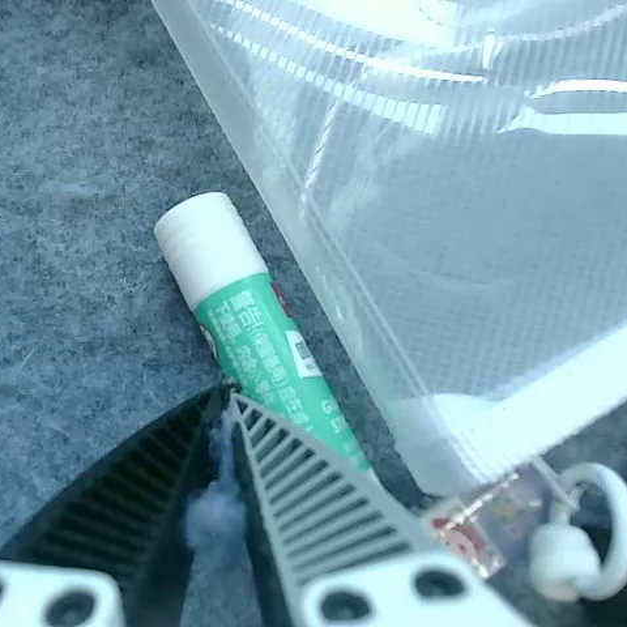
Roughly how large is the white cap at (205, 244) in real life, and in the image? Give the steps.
True span ≈ 2.2 cm
Edges: (183, 201), (226, 285)
Apparent span = √((226 − 183)² + (285 − 201)²) = 94 px
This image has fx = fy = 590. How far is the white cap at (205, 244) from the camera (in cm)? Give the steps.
Distance = focal length × true span / apparent span = 590 × 2.2 / 94 = 13.8 cm
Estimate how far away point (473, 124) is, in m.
0.148
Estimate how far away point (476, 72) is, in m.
0.149
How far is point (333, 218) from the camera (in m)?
0.146
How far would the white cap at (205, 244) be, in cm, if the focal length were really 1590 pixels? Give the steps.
Distance = focal length × true span / apparent span = 1590 × 2.2 / 94 = 37.2 cm
